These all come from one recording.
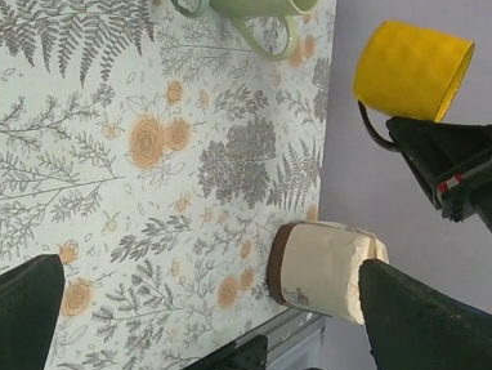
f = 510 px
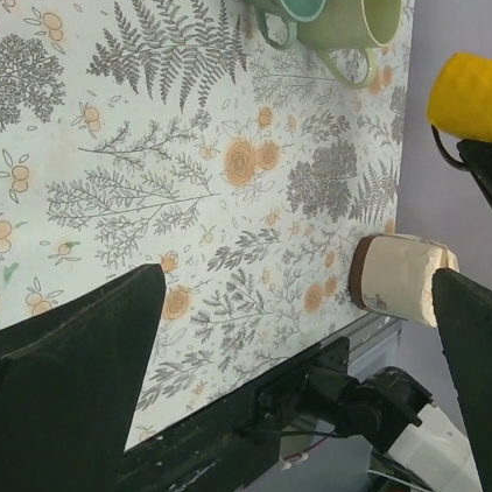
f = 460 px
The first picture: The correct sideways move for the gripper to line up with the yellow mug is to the right.
